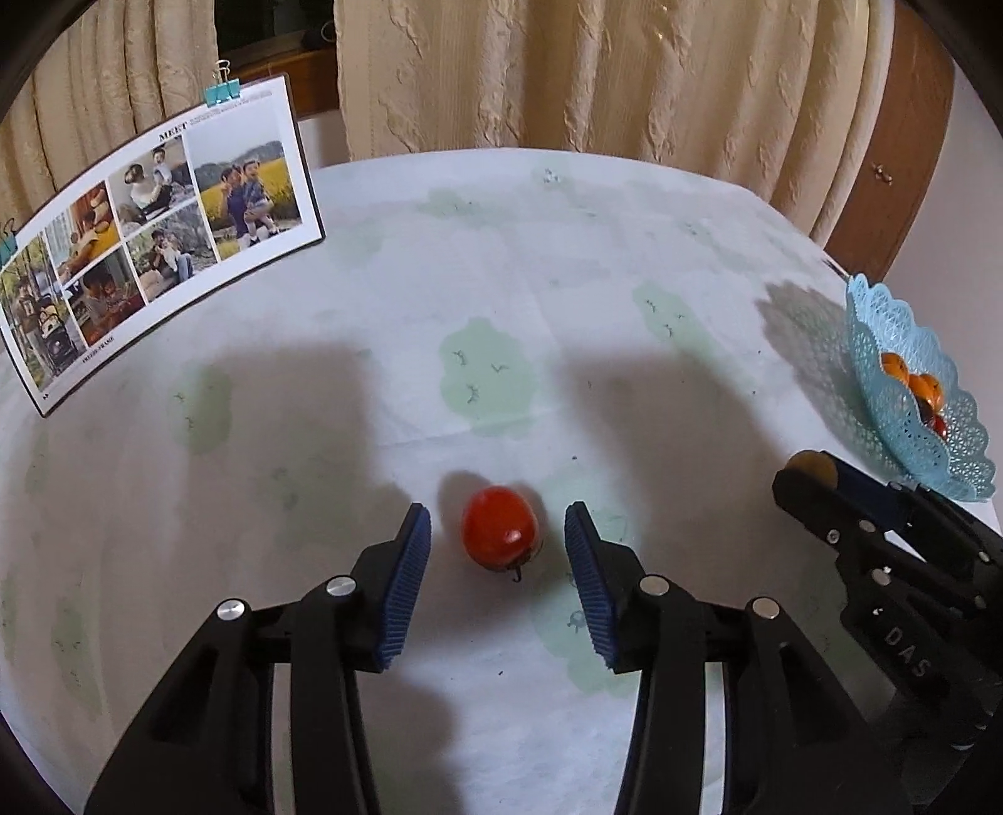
viewer distance to the photo booklet @ (207,196) = 0.18 m
the red tomato @ (499,521) measured width = 0.03 m
distance camera to the red tomato @ (499,521) = 0.12 m
